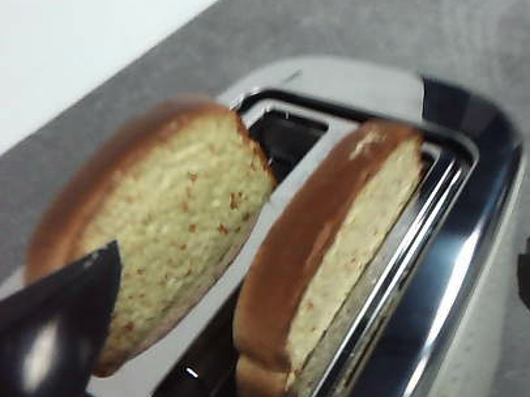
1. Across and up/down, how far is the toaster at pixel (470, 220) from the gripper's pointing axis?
Shift 5.6 cm right and 3.5 cm down.
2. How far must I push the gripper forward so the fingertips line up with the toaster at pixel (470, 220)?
Around 8.4 cm to go.
